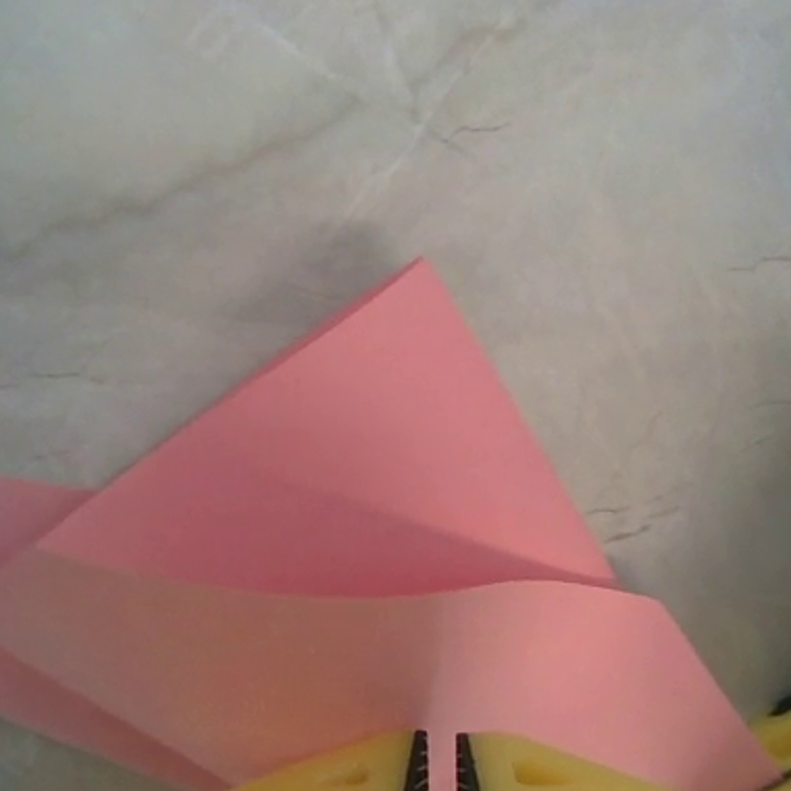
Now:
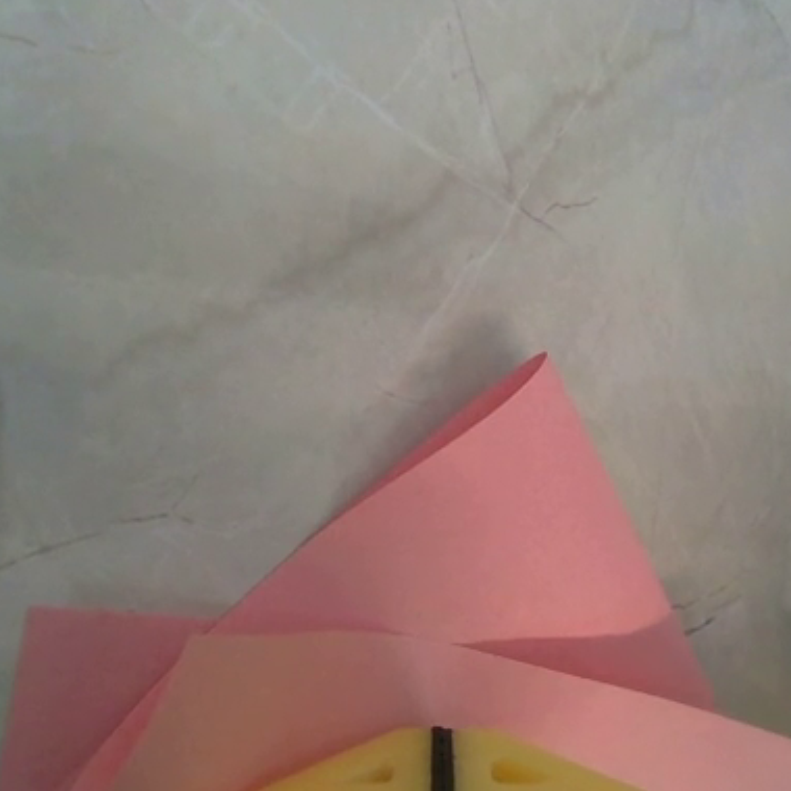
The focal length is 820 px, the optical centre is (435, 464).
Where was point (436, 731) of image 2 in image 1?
on the gripper
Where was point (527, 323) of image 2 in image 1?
[435, 232]
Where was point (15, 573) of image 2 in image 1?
out of view
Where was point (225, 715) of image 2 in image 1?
[127, 548]
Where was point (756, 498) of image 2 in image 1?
[695, 415]
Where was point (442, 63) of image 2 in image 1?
[343, 0]
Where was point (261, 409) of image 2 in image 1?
[167, 290]
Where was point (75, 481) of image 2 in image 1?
out of view
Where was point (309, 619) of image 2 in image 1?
[209, 475]
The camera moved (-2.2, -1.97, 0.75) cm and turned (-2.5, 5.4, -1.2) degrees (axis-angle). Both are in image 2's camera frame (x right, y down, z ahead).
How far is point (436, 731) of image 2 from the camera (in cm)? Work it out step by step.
Match in image 1: it moves with the camera, so can't triangulate
Estimated depth ~ 8.7 cm
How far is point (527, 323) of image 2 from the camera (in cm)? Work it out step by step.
Match in image 1: (435, 232)
Lens distortion: small
Corrected for the turn = (435, 232) rotated by (2.5, -5.4, 1.2) degrees = (362, 191)
Disparity in x = 362 - 527 = -165 px
Pixels from centre = 362 - 435 = -73 px
Depth = (focal length * move right - pixels from centre * move ahead) / disparity = (820 * (-2.2) - (-73) * 0.75) / (-165) = (-1804 - (-54.75)) / (-165) = -1749.25 / (-165) = 10.6 cm
